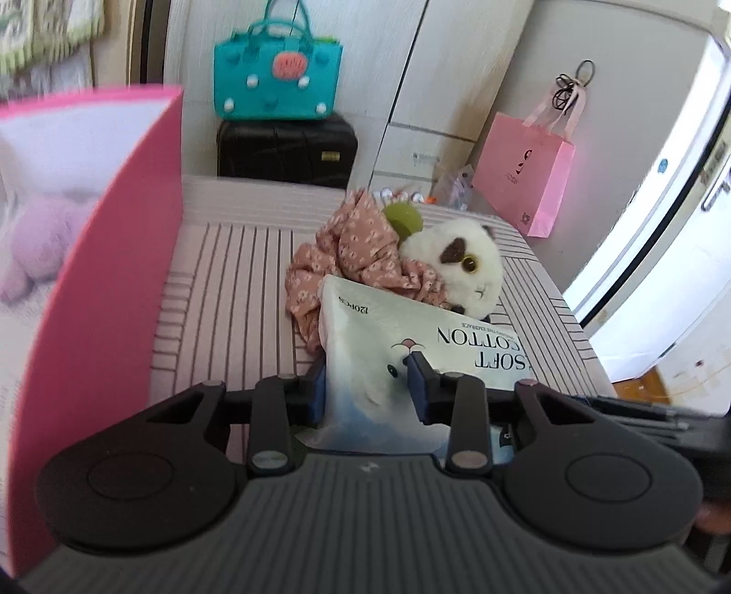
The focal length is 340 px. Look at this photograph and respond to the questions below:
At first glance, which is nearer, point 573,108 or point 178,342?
point 178,342

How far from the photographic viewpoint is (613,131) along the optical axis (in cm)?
57.5

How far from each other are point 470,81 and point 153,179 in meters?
1.080

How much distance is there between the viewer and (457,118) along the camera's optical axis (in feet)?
3.394

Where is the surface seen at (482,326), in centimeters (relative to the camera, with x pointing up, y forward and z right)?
(-2.7, 20.0, 7.0)

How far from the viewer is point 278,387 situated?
0.100 metres

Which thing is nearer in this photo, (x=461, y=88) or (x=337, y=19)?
(x=337, y=19)

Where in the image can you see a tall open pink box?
[114, 256]

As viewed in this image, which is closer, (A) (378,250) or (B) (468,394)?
(B) (468,394)

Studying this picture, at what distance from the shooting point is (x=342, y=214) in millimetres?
220

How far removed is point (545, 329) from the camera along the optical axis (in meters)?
0.285

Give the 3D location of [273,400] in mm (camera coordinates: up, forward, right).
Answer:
(-34, 91, -27)

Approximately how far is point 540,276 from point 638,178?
46.3 centimetres

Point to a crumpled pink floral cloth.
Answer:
[352,247]

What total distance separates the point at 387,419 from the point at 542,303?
0.248 m

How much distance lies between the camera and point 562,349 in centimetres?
27.2

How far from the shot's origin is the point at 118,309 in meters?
0.116

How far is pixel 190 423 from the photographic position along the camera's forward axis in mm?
68

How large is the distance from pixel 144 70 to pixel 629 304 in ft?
4.430

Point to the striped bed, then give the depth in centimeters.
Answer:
(237, 274), 23.2 centimeters

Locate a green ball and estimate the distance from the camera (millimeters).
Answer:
[402,220], 262 millimeters
